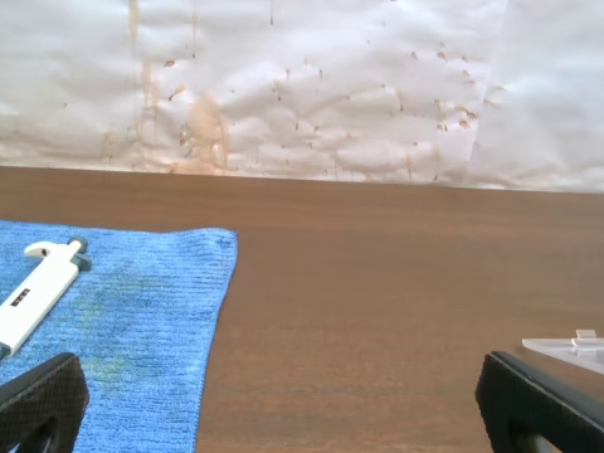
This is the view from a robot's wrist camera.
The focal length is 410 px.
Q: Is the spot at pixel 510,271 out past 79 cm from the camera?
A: Nope
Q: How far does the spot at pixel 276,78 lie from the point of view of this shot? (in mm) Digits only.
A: 562
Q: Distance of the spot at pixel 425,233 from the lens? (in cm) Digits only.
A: 51.1
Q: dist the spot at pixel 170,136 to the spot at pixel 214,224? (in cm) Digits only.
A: 18.6
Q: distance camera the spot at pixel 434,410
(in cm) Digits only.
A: 29.3
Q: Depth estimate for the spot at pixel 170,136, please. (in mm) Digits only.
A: 591
